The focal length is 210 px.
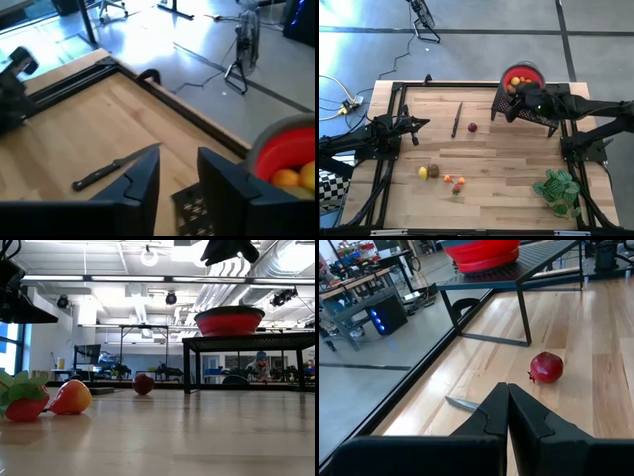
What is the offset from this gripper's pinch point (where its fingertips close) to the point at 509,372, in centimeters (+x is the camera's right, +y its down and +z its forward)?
(4.3, 0.6, 26.8)

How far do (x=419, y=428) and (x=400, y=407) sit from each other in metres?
0.078

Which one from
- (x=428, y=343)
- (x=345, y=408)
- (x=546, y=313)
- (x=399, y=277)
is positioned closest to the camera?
(x=546, y=313)

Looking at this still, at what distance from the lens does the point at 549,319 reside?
1.647ft

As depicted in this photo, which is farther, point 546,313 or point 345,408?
point 345,408

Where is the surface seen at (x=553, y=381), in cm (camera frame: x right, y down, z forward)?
(11.4, 3.4, 30.7)

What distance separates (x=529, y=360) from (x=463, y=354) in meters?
0.156

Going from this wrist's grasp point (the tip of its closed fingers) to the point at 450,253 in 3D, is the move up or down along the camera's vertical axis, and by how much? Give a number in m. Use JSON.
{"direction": "up", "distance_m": 0.235}

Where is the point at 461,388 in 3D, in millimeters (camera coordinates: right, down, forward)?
(-26, 54, 377)

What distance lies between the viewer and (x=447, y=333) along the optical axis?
0.564 m

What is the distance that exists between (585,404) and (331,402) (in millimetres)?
2600

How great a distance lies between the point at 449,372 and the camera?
43.3cm

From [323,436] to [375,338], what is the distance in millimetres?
1850

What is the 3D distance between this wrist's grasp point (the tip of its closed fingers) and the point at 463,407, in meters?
0.236

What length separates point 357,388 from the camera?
2.333m

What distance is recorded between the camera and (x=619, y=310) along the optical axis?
44.2 centimetres

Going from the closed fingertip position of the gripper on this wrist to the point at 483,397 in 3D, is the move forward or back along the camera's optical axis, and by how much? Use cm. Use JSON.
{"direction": "forward", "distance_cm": 23.3}

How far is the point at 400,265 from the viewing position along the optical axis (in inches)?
149.84

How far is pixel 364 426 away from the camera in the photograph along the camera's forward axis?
349mm

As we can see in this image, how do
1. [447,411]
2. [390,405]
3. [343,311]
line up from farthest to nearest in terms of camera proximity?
[343,311] > [390,405] > [447,411]

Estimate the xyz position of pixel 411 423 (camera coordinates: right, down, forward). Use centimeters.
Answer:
(-10.3, 10.3, 33.9)

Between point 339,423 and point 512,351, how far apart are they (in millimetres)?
2058

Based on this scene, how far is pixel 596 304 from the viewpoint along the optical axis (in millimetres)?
496

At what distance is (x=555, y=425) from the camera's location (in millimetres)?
62

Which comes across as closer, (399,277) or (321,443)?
(321,443)

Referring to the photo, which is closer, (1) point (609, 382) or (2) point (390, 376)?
(1) point (609, 382)

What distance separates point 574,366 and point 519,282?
16.8 centimetres
